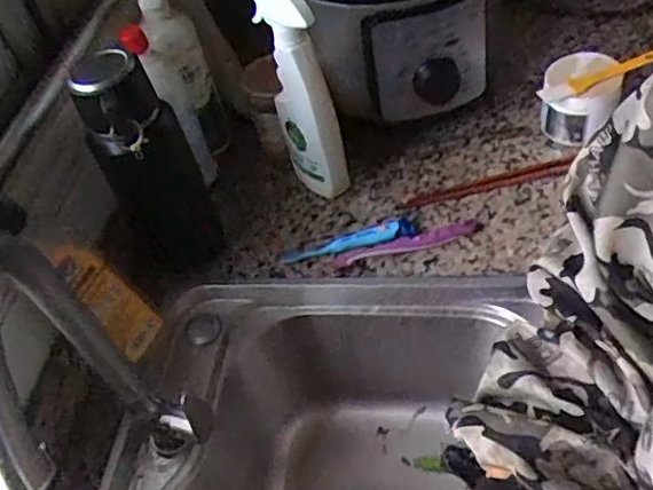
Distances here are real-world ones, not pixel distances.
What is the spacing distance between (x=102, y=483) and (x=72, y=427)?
0.202 ft

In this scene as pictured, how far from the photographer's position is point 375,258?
25.87 inches

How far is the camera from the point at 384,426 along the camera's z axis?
28.97 inches

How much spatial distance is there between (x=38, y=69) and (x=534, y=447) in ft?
1.849

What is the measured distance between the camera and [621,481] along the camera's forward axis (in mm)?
346

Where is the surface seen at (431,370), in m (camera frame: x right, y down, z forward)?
(0.113, 0.135, 0.699)

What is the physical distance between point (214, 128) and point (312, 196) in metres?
0.139

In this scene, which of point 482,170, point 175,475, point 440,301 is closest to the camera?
point 175,475

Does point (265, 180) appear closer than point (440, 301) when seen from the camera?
No

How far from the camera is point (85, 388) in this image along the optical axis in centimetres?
59.6

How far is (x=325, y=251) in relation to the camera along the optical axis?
2.205 feet

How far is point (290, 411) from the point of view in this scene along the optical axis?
2.391 ft

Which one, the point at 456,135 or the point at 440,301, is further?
the point at 456,135

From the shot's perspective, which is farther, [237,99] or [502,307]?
[237,99]

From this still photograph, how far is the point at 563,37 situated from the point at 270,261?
1.621 feet

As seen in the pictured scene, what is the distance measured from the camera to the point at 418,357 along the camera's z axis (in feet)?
2.257

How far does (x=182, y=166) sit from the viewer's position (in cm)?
72.1

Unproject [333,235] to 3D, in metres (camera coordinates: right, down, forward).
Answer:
(0.008, -0.010, 0.685)

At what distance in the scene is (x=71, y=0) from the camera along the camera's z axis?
2.352 ft

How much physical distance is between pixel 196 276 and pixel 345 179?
19.3cm

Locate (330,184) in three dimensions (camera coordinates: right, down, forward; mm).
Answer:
(4, -66, 714)

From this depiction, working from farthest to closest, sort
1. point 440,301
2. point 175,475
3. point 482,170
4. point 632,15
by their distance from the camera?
point 632,15
point 482,170
point 440,301
point 175,475
